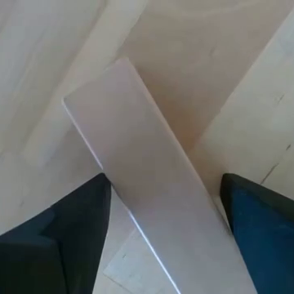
Looking at the image, how far left or right of the fingertips is the long light-wood block at (146, 196)? Tell me briefly.
Answer:
Around 0.9 cm to the left.
